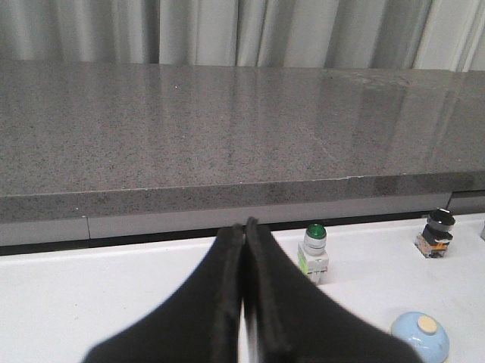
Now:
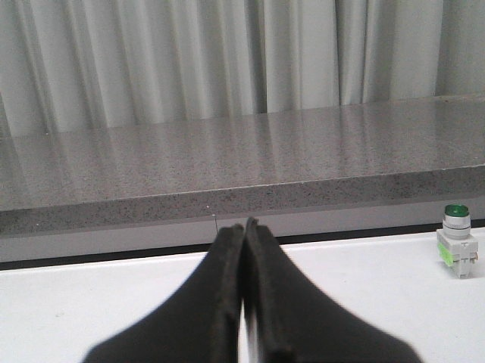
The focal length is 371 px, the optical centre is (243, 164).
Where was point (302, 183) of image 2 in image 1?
[183, 188]
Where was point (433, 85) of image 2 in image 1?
[324, 54]
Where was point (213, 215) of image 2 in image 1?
[83, 217]
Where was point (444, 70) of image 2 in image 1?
[335, 40]
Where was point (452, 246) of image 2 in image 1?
[308, 261]
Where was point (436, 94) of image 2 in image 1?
[324, 65]
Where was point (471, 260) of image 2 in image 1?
[322, 272]
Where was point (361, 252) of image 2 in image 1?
hidden
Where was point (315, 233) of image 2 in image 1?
[193, 230]
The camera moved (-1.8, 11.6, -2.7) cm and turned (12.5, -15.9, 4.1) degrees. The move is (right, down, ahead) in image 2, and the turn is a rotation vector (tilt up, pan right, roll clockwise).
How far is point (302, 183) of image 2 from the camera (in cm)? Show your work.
In image 1: (183, 188)
Lens distortion: small
With the camera's turn undone = (183, 188) rotated by (-12.5, 15.9, -4.1) degrees = (292, 273)
Shift in y = 273 - 183 = 90 px
Pixels from centre = 273 - 164 = 109 px
Depth = (focal length · move down - pixels from centre · move ahead) / shift = (371 · 11.6 - 109 · (-2.7)) / 90 = (4303.6 - (-294.3)) / 90 = 4597.9 / 90 = 51.1 cm
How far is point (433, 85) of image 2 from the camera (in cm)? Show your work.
In image 1: (324, 54)
Lens distortion: small
With the camera's turn undone = (324, 54) rotated by (-12.5, 15.9, -4.1) degrees = (430, 122)
Shift in y = 122 - 85 = 37 px
Pixels from centre = 122 - 164 = -42 px
Depth = (focal length · move down - pixels from centre · move ahead) / shift = (371 · 11.6 - (-42) · (-2.7)) / 37 = (4303.6 - 113.4) / 37 = 4190.2 / 37 = 113.2 cm
